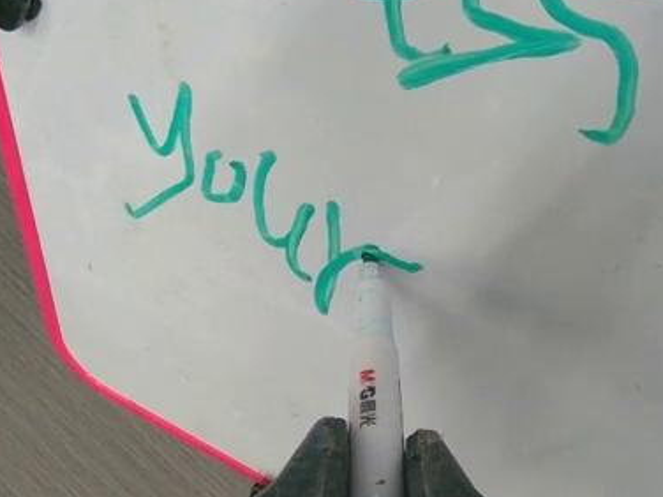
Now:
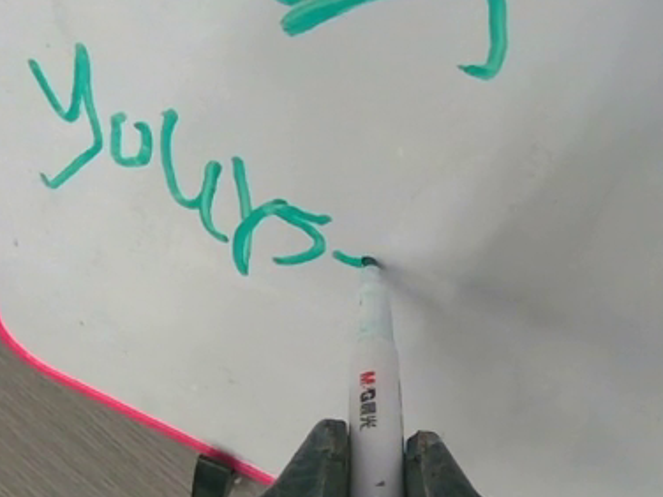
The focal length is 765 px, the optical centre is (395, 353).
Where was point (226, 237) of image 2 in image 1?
[310, 276]
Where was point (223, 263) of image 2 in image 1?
[303, 301]
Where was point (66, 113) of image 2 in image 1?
[160, 147]
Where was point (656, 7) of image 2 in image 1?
out of view
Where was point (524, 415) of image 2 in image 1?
[602, 469]
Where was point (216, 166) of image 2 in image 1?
[309, 208]
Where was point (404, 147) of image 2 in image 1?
[511, 203]
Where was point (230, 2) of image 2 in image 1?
[347, 54]
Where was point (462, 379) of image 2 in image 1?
[541, 431]
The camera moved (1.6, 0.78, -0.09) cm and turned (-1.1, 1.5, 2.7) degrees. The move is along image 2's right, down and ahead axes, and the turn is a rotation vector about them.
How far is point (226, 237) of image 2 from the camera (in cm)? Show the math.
Same point in image 1: (310, 276)
Lens distortion: small
Corrected for the turn = (310, 276) rotated by (1.1, -1.5, -2.7) degrees = (286, 265)
Parallax in x = 286 - 226 = 60 px
Pixels from centre = 286 - 395 = -109 px
Depth = (focal length * move right - pixels from centre * move ahead) / parallax = (765 * 1.6 - (-109) * (-0.09)) / 60 = (1224 - 9.81) / 60 = 1214.19 / 60 = 20.2 cm
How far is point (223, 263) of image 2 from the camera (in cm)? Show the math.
Same point in image 1: (303, 301)
Lens distortion: small
Corrected for the turn = (303, 301) rotated by (1.1, -1.5, -2.7) degrees = (280, 291)
Parallax in x = 280 - 223 = 57 px
Pixels from centre = 280 - 395 = -115 px
Depth = (focal length * move right - pixels from centre * move ahead) / parallax = (765 * 1.6 - (-115) * (-0.09)) / 57 = (1224 - 10.35) / 57 = 1213.65 / 57 = 21.3 cm
